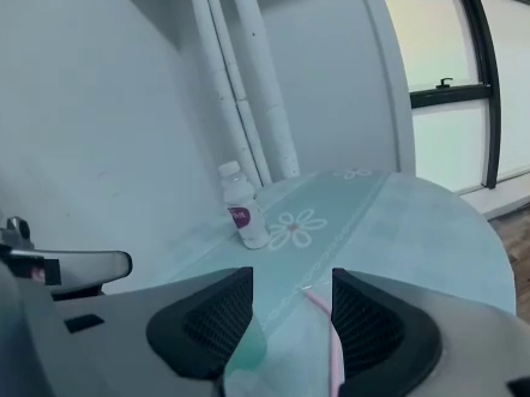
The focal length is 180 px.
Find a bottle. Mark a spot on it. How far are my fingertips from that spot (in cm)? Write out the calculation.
Where the fingertips would meet: pixel (279, 266), depth: about 10.7 cm
Bottle: pixel (239, 196), depth: about 34.3 cm
Forward = object depth - fingertip depth = 34.3 - 10.7 = 23.6 cm
Right of the fingertips: about -9.3 cm
Down from the fingertips: about -2.4 cm
Distance = sqrt(forward^2 + right^2 + down^2) = sqrt(23.6^2 + (-9.3)^2 + (-2.4)^2) = 25.5 cm
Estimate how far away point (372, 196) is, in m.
0.461
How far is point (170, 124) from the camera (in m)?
0.733
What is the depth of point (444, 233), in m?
0.267
